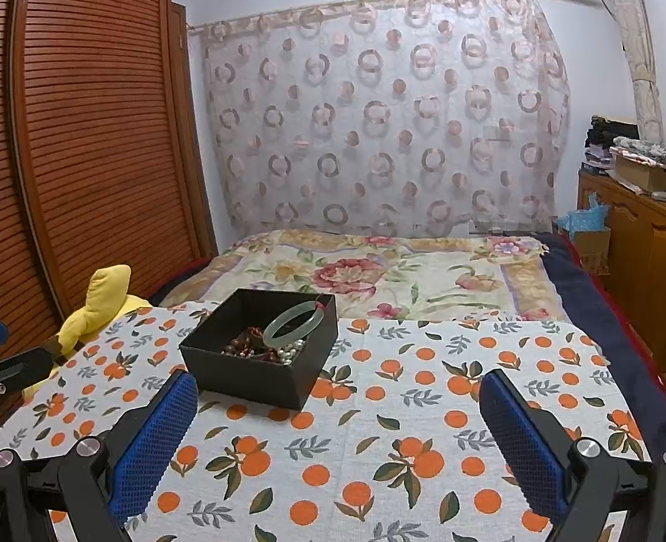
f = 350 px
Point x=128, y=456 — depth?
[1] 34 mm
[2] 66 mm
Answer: 2
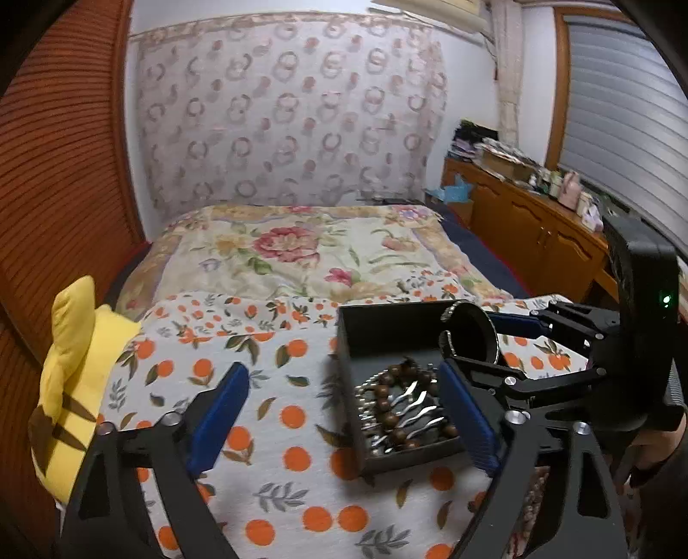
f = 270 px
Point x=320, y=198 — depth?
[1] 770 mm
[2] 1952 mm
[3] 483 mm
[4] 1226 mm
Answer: 2
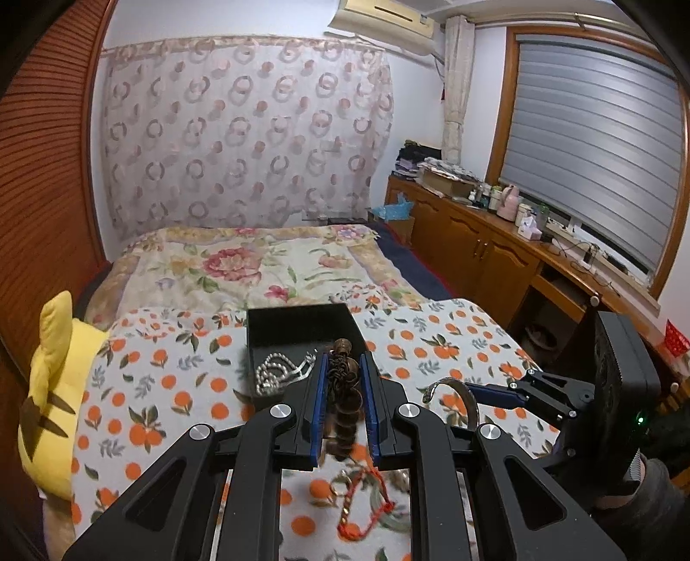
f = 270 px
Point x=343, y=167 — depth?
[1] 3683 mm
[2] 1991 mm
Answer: 2
